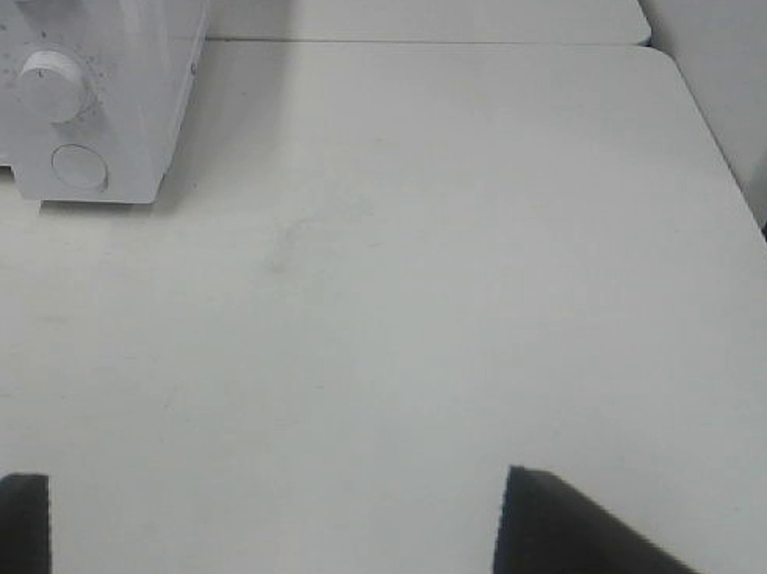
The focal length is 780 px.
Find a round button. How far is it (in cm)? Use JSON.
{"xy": [52, 89], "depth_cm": 44.8}
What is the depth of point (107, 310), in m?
0.490
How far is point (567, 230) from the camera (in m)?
0.530
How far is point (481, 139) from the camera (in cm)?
59.7
